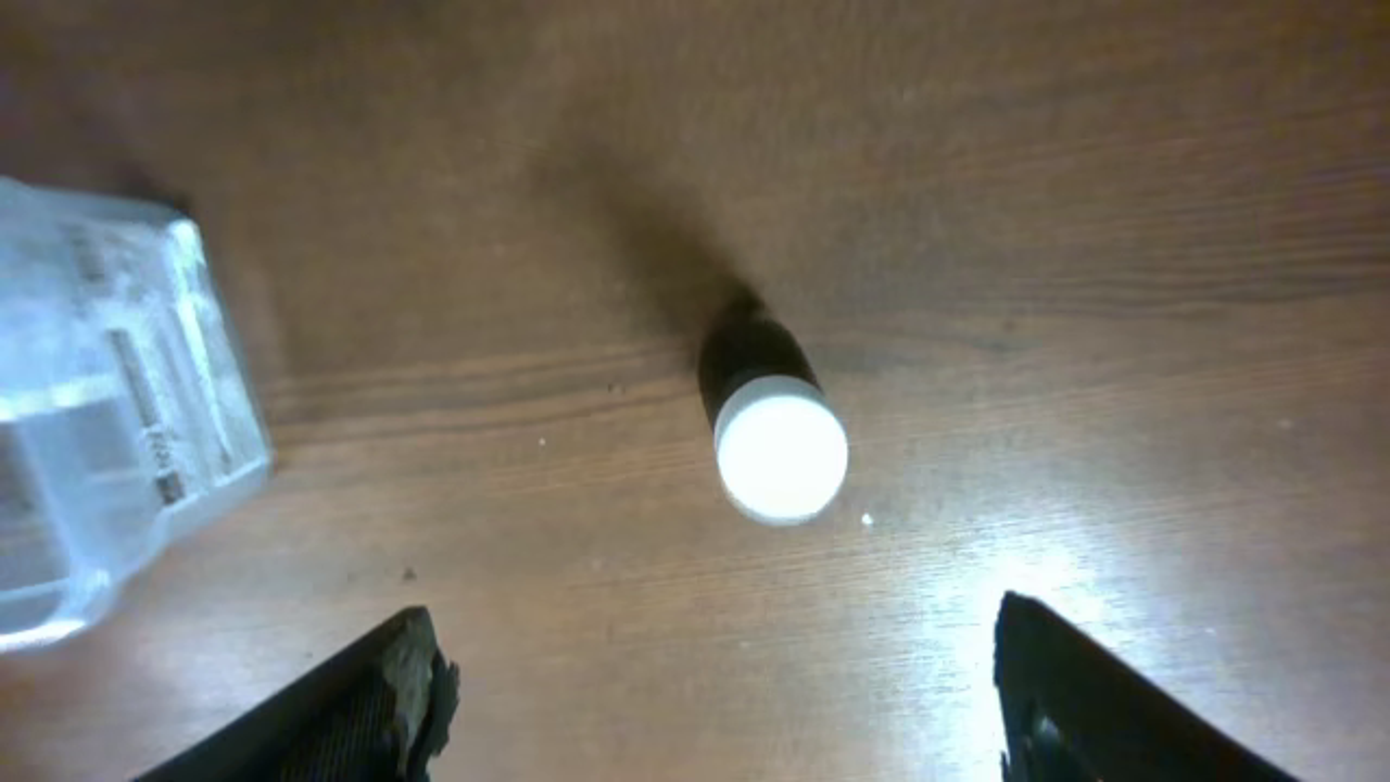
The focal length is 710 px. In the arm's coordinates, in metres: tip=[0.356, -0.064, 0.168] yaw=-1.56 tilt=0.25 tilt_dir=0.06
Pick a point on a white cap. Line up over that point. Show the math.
White cap: at (778, 433)
Spot straight below the gripper: (696, 394)
Gap right in the picture ≈ 0.019 m
Gap up in the picture ≈ 0.014 m, ignoring height (the point only appears below the landing spot because of the viewpoint)
Picture right, in the arm's axes = (cos(yaw), sin(yaw)) = (cos(-1.56), sin(-1.56)) = (0.011, -1.000)
Picture up, in the arm's axes = (-sin(yaw), cos(yaw)) = (1.000, 0.011)
Move = gap right × picture right + gap up × picture up = 0.019 × (0.011, -1.000) + 0.014 × (1.000, 0.011) = (0.014, -0.019) m
New position = tip + move = (0.356, -0.064) + (0.014, -0.019) = (0.370, -0.083) m
Distance to move = √(0.014² + (-0.019)²) = 0.024 m
Lined up already (within 0.02 m)? 0.024 ≥ 0.02, so no
